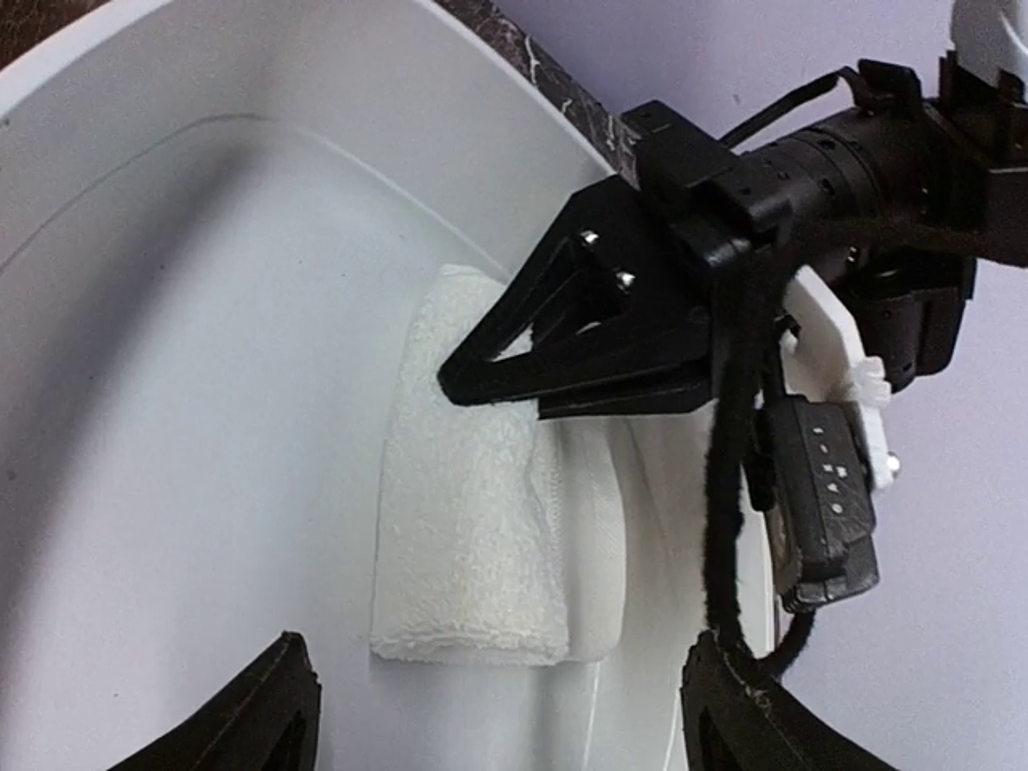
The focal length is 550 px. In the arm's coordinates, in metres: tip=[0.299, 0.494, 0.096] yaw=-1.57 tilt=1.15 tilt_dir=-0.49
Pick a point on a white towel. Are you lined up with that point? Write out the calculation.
White towel: at (501, 562)
Spot straight below the gripper: (308, 652)
Offset right in the picture: about 0.031 m
Offset up in the picture: about 0.027 m
Picture right, in the arm's axes = (cos(yaw), sin(yaw)) = (cos(-1.57), sin(-1.57)) = (0.001, -1.000)
Picture up, in the arm's axes = (-sin(yaw), cos(yaw)) = (1.000, 0.001)
Move = offset right * picture right + offset up * picture up = 0.031 * (0.001, -1.000) + 0.027 * (1.000, 0.001) = (0.027, -0.031) m
Target = tip + move = (0.299, 0.494) + (0.027, -0.031) = (0.326, 0.463) m
Length of the move = sqrt(0.027^2 + (-0.031)^2) = 0.041 m
Lined up (within 0.02 m)? 0.041 >= 0.02, so no
